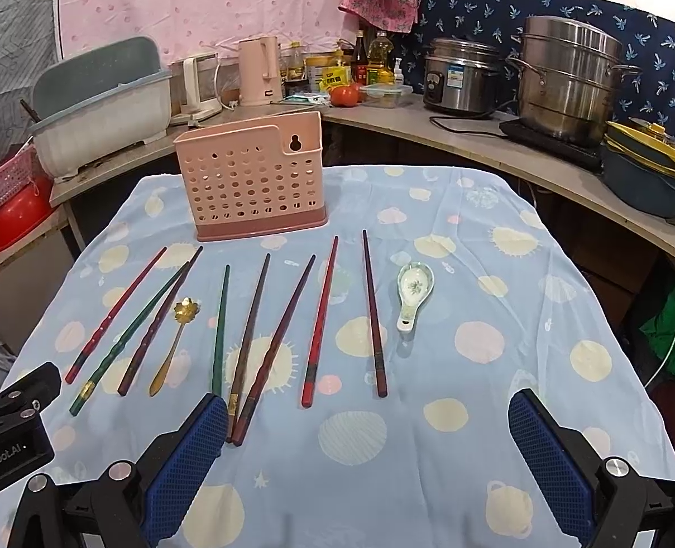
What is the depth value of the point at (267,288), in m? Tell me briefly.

That's 0.372 m.

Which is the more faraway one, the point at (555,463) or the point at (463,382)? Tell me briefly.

The point at (463,382) is further away.

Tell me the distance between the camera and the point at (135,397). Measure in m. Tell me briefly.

Approximately 0.258 m.

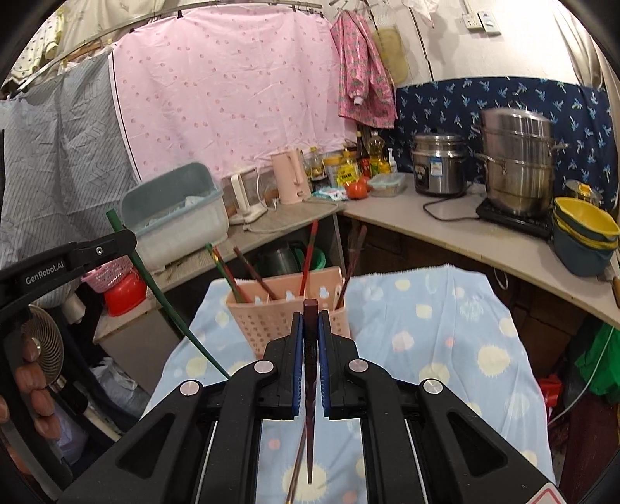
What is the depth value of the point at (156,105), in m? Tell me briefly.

That's 0.704 m.

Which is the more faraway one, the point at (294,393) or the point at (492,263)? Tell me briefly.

The point at (492,263) is further away.

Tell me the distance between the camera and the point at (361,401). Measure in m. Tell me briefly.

Approximately 0.063 m.

